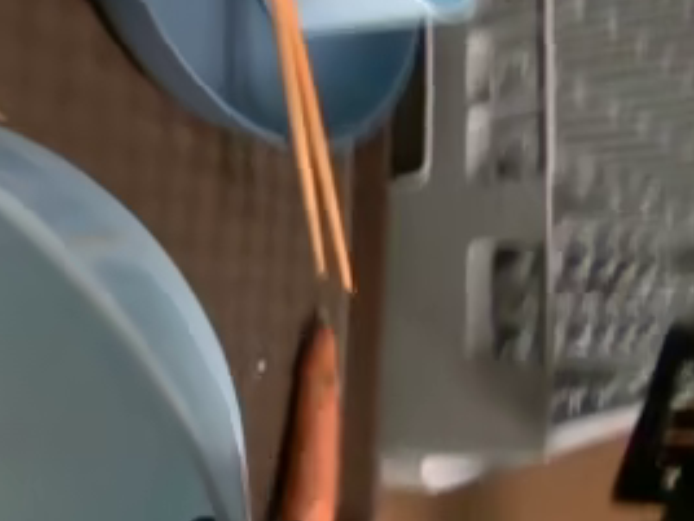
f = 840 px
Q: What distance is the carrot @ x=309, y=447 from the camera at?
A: Looks like 0.404m.
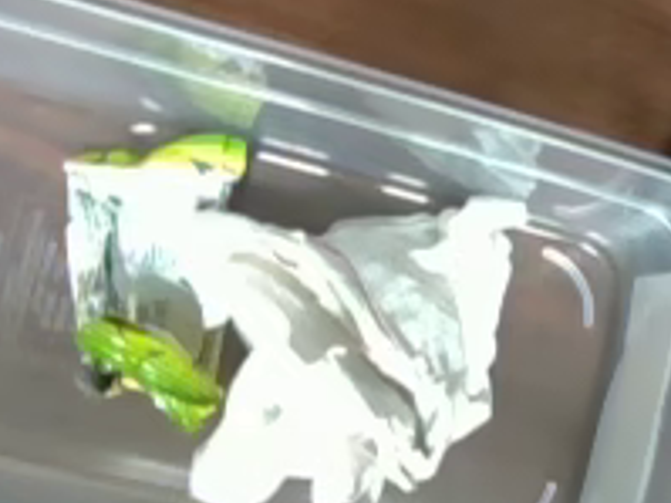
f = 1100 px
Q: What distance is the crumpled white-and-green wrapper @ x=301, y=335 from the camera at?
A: Looks like 0.308m.
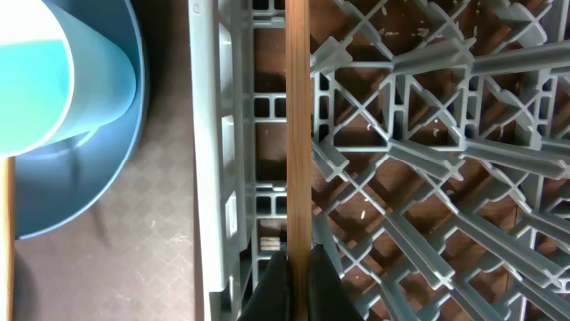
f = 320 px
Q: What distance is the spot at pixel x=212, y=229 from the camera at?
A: Looks like 0.139m.
